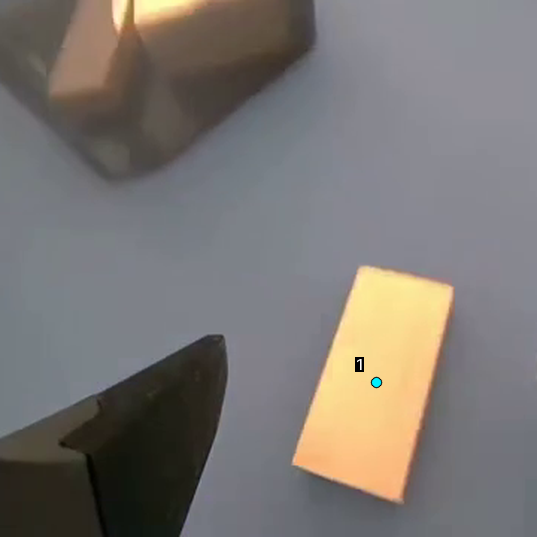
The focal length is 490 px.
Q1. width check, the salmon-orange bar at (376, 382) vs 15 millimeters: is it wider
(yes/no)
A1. Yes

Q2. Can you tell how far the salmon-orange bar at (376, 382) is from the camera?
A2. 130 millimeters

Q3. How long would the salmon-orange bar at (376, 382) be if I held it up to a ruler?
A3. 61 millimeters

